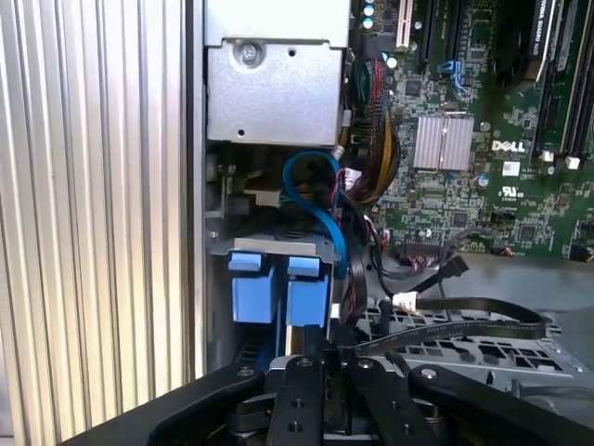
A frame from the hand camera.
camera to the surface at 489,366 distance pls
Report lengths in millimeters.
About 257 millimeters

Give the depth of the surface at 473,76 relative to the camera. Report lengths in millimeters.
About 290 millimeters

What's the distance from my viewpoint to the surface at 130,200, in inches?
About 14.3 inches

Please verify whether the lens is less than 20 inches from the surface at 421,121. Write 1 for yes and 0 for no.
1

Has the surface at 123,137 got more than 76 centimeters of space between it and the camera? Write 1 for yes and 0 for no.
0

